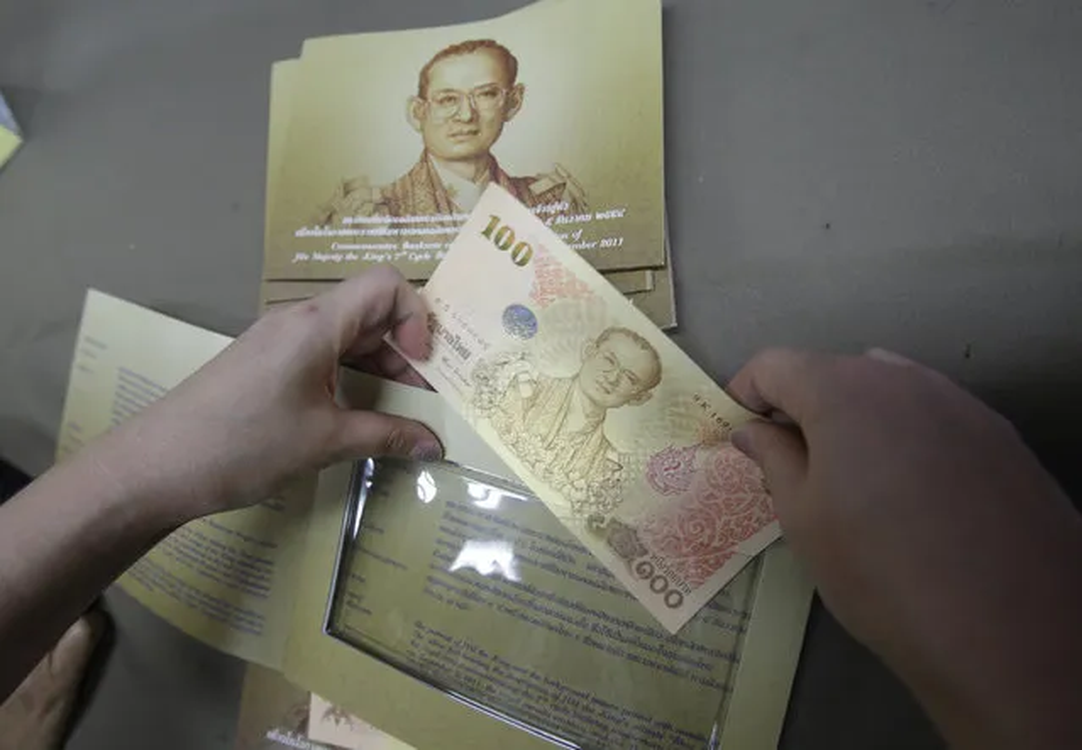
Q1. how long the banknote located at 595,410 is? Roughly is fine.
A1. Around 148 mm, longest side.

